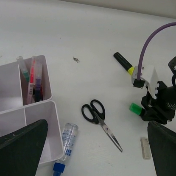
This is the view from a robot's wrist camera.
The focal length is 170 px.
To line the gripper up with the beige eraser near (145,147), it needs to move 12.1 centimetres to the right.
Taken left-right from the claw, the blue cap near (58,167) is located 8.4 centimetres to the left.
From the end effector fingertips to the green highlighter near (137,109) it is 34.4 centimetres.
